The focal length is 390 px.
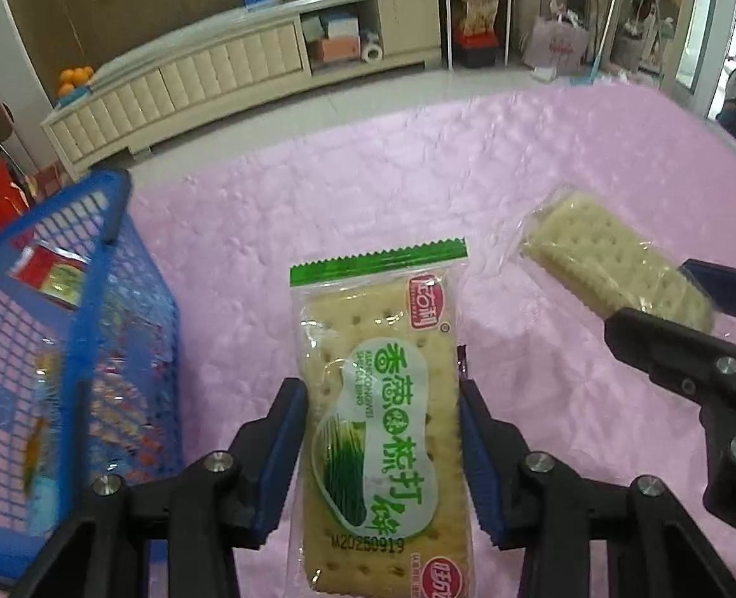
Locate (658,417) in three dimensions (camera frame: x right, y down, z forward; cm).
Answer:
(19.2, 8.1, 19.7)

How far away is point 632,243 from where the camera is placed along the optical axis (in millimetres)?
119

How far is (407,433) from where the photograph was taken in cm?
10.3

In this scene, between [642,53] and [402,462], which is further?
[642,53]

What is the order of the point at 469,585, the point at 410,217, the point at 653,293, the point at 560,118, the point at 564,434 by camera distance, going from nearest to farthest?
the point at 469,585 → the point at 653,293 → the point at 564,434 → the point at 410,217 → the point at 560,118

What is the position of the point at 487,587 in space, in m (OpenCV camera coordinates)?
(0.063, 0.157, 0.161)

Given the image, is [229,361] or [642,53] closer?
[229,361]

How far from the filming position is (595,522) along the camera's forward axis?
0.196 ft

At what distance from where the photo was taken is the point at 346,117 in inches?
49.56

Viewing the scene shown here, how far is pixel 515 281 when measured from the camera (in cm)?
27.7

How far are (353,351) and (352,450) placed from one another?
0.096 ft

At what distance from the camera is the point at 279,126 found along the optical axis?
128.1 centimetres

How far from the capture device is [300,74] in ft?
4.33

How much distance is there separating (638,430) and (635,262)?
15.1 cm

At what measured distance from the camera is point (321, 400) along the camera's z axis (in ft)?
0.37

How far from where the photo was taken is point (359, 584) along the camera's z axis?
8.8cm

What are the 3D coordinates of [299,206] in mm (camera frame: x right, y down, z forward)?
(-64, -86, 354)

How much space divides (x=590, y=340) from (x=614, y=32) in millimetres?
1865

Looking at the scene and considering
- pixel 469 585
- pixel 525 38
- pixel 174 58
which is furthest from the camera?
pixel 525 38

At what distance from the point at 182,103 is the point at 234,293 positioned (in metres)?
1.34

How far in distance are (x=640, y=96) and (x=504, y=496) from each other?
65.1 centimetres

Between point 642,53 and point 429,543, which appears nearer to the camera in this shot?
point 429,543

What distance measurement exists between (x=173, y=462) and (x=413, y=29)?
1638 millimetres
